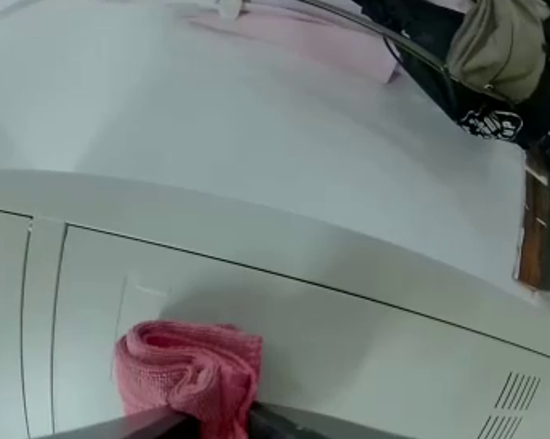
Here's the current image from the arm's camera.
Distance of the cloth near (x=190, y=378) from the lens? Reply in plain English.
=> The image puts the cloth near (x=190, y=378) at a depth of 8.3 cm.
Which is nearer to the camera, would you say: the locker door near (x=366, y=338) or pixel (x=278, y=181)? Reply in plain English.
=> Between pixel (x=278, y=181) and the locker door near (x=366, y=338), the nearer to the camera turns out to be the locker door near (x=366, y=338).
distance from camera to pixel (x=409, y=124)? Reply in plain English.
=> Measured from the camera, pixel (x=409, y=124) is 66.3 cm away.
What depth would a depth sensor at the camera report for pixel (x=435, y=221)? Reply in plain English.
=> Pixel (x=435, y=221) has a depth from the camera of 61.4 cm.
Need depth of pixel (x=101, y=350) from the camera. Reply in plain English.
=> Pixel (x=101, y=350) has a depth from the camera of 10.1 cm.
